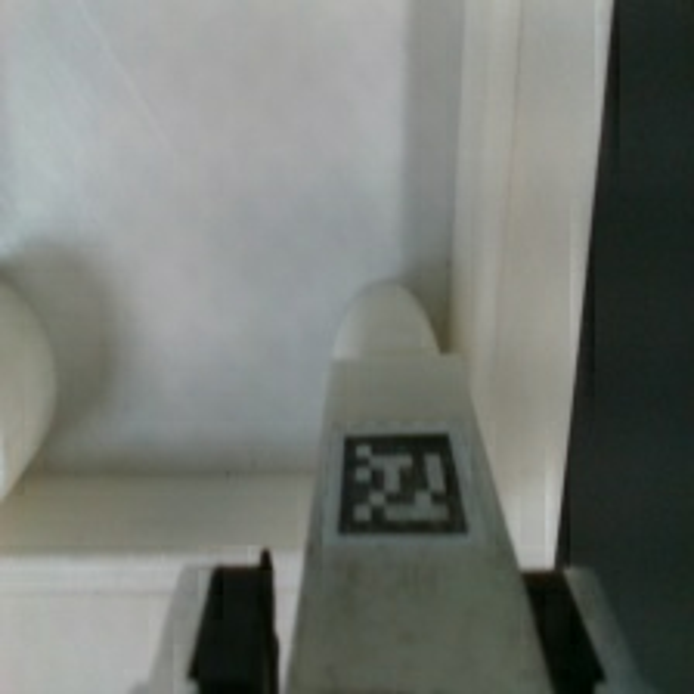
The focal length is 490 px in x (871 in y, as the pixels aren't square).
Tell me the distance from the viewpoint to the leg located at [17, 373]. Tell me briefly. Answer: Its depth is about 0.130 m.
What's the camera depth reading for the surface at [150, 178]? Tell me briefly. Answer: Estimated at 0.134 m.
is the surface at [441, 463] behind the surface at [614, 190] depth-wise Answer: no
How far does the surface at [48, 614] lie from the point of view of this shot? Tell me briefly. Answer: It's 0.130 m away.
